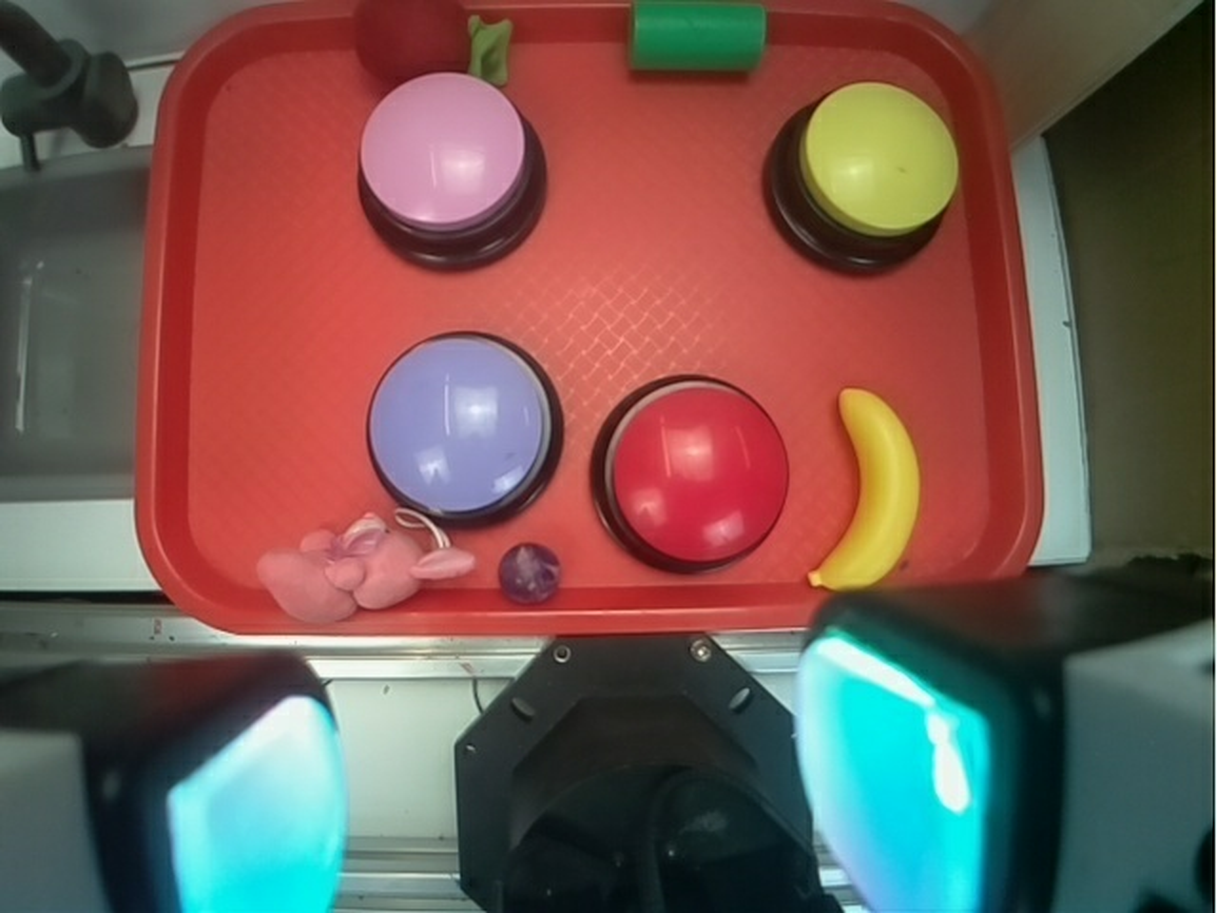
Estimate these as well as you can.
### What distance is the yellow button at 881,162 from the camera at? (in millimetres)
261 mm

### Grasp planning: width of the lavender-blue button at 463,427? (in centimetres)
8.0 cm

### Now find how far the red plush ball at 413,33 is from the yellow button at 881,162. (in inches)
8.3 in

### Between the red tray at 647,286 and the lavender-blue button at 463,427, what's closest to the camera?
The lavender-blue button

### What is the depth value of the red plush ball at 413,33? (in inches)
10.3 in

